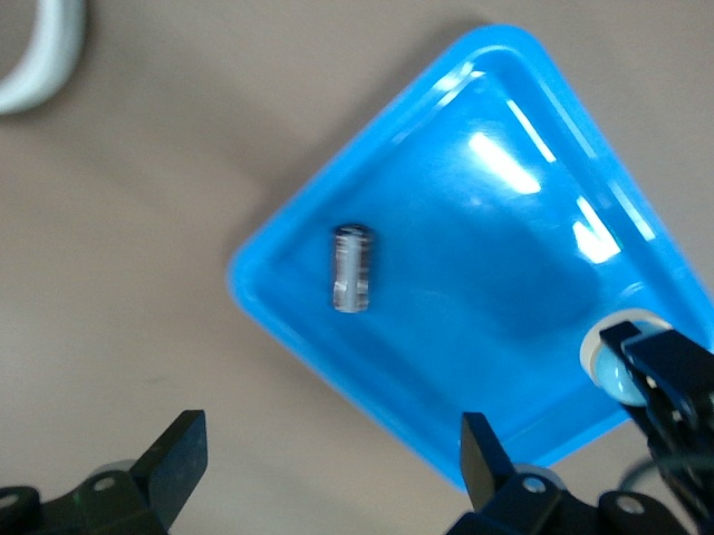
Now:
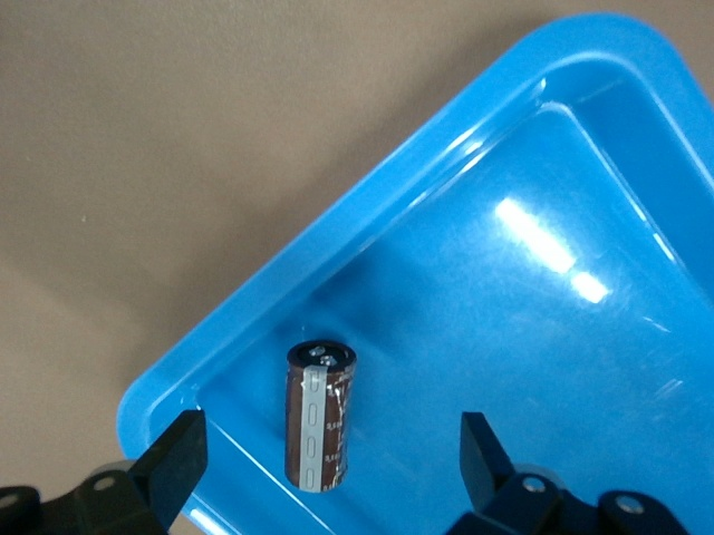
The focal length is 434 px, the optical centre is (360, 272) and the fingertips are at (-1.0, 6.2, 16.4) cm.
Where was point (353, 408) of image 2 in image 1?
[372, 265]
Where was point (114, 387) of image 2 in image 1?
[220, 257]
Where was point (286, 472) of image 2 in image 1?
[331, 306]
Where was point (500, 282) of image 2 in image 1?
[456, 182]
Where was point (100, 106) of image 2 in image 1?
[195, 70]
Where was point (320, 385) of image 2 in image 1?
[352, 245]
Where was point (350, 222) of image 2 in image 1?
[368, 146]
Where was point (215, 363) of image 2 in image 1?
[284, 240]
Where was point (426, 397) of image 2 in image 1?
[417, 253]
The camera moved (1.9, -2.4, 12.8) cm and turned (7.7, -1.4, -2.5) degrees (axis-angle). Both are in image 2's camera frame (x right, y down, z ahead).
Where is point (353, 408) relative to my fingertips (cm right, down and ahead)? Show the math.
Same point in image 1: (372, 265)
Lens distortion: small
Without the rotation = (372, 265) rotated by (-7.7, 1.4, 2.5) degrees = (382, 324)
Parallax in y = 324 - 408 = -84 px
Pixels from centre = 324 - 272 = 52 px
Depth = (focal length * move down - pixels from centre * move ahead) / parallax = (434 * (-2.4) - 52 * 12.8) / (-84) = (-1041.6 - 665.6) / (-84) = -1707.2 / (-84) = 20.3 cm
Right of the camera = (x - centre x) * depth / focal length = (353 - 360) * 20.3 / 434 = -0.3 cm
Down from the camera = (y - centre y) * depth / focal length = (408 - 272) * 20.3 / 434 = 6.4 cm
Offset = (right, down, depth) - fingertips = (-0.3, 6.4, 20.3) - (-1.0, 6.2, 16.4) = (0.7, 0.2, 3.9) cm
If I closed now, would that point be between the fingertips? no
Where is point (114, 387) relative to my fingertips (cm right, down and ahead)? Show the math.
Same point in image 1: (220, 257)
Lens distortion: small
Without the rotation = (220, 257) rotated by (-7.7, 1.4, 2.5) degrees = (231, 309)
Parallax in x = 231 - 114 = 117 px
Pixels from centre = 231 - 360 = -129 px
Depth = (focal length * move right - pixels from centre * move ahead) / parallax = (434 * 1.9 - (-129) * 12.8) / 117 = (824.6 - (-1651.2)) / 117 = 2475.8 / 117 = 21.2 cm
Right of the camera ~ -12.2 cm
Down from the camera ~ 5.7 cm
Offset = (right, down, depth) - fingertips = (-12.2, 5.7, 21.2) - (-1.0, 6.2, 16.4) = (-11.2, -0.5, 4.8) cm
If I closed now, would that point be between the fingertips? no
